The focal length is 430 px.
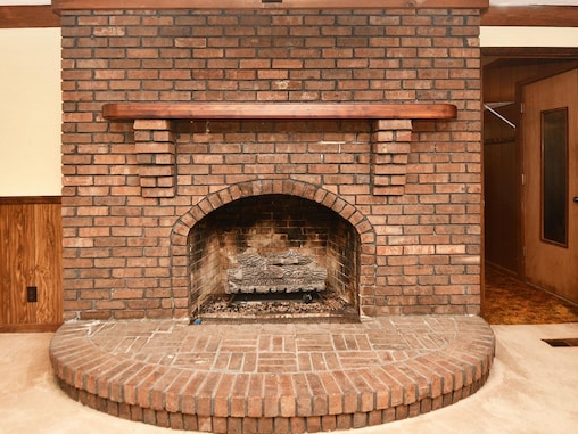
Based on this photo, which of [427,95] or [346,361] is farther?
[427,95]

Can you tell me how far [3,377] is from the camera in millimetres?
2521

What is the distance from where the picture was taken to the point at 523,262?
4621mm

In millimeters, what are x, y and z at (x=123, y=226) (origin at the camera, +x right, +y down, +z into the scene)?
(-1103, 60, 2864)

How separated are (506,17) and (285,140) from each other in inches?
72.5

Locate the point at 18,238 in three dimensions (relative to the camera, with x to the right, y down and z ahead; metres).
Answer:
(-2.00, 0.16, 3.18)

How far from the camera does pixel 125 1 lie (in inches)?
108

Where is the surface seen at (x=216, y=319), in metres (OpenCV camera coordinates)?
(-0.49, 0.70, 2.96)

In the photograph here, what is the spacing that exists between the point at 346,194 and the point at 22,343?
8.11 ft

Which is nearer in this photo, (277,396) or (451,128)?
(277,396)

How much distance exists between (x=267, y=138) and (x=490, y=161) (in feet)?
12.1

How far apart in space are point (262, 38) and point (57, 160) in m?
1.71

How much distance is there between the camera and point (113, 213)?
9.39 feet

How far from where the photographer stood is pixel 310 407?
2.00 m

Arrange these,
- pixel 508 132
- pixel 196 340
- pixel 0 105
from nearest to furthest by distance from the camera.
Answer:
pixel 196 340 < pixel 0 105 < pixel 508 132

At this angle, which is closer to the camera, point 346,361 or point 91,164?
point 346,361

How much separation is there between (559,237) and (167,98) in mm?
3719

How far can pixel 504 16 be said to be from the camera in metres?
3.09

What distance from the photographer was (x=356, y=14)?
282 cm

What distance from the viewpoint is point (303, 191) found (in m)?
2.87

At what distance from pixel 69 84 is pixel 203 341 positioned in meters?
1.86

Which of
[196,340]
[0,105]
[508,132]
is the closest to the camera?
[196,340]

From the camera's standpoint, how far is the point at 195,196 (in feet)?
9.35
